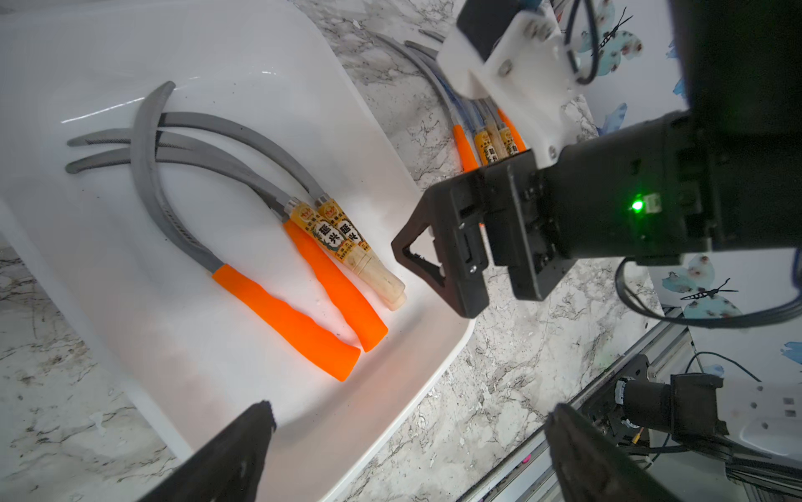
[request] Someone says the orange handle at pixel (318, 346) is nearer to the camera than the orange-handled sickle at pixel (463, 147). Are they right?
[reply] yes
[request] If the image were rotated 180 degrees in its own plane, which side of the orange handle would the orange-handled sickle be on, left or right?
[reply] left
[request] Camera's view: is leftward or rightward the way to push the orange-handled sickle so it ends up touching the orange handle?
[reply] leftward
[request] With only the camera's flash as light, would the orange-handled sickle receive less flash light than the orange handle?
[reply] yes
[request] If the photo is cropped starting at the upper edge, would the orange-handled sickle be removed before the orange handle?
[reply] yes
